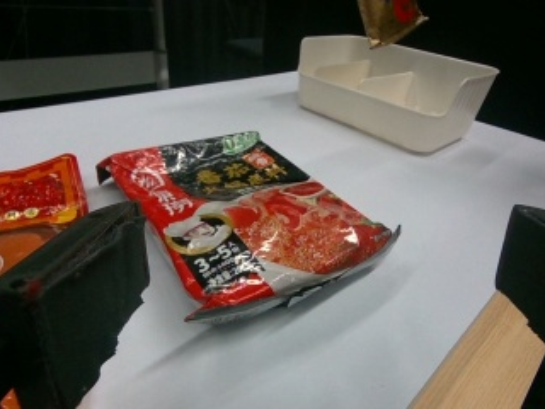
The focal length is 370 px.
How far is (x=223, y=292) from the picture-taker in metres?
0.182

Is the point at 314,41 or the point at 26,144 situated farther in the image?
the point at 314,41

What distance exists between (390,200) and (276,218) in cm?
15.6

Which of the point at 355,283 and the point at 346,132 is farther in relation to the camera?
the point at 346,132

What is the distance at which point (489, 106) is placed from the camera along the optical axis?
0.690 metres

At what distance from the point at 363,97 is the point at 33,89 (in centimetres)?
162.3

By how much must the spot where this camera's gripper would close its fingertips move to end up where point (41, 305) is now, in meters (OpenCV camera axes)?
(-0.049, 0.007, -0.057)

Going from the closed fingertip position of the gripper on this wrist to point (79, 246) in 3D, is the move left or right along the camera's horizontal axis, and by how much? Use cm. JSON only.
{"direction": "left", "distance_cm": 4.9}

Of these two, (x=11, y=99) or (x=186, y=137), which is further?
(x=11, y=99)

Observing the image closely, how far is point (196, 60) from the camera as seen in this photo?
8.259 ft

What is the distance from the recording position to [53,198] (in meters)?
0.279

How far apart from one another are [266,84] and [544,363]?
1.796 ft

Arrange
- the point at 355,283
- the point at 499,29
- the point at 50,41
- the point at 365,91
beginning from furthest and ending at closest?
1. the point at 50,41
2. the point at 499,29
3. the point at 365,91
4. the point at 355,283

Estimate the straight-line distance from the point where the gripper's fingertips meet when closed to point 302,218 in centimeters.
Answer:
11.8

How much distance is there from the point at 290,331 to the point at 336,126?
33.9 cm

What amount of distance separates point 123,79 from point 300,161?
169.1 centimetres

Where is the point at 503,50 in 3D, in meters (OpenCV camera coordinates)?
(0.421, -0.281, 0.651)

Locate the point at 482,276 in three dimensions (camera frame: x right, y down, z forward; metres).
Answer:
(0.152, 0.052, 0.260)

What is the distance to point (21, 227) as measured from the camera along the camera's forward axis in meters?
0.246

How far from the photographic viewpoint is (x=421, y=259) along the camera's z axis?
271mm

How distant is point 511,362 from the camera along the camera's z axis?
0.216 m

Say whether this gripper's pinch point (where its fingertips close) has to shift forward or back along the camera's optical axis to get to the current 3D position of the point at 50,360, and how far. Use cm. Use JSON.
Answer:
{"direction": "back", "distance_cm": 5.6}

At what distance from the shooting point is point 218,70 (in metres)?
2.659

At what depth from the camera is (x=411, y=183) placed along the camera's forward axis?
371mm

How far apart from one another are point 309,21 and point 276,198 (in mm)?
1313

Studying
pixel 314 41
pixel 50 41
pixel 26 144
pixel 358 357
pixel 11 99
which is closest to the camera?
pixel 358 357

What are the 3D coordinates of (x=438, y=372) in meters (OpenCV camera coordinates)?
(0.093, 0.094, 0.201)
